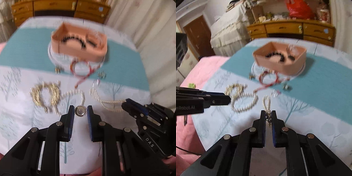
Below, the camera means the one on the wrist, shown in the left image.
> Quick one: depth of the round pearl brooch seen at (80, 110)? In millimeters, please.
About 136 millimeters from the camera.
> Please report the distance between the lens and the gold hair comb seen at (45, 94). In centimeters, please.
Depth: 19.1 centimeters.
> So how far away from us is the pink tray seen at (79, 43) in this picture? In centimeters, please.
It's about 27.6 centimeters away.
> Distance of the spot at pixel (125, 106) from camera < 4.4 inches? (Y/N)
N
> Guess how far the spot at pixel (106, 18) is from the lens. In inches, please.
It's roughly 27.9 inches from the lens.
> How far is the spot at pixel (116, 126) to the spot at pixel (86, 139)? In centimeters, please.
9.5 centimeters
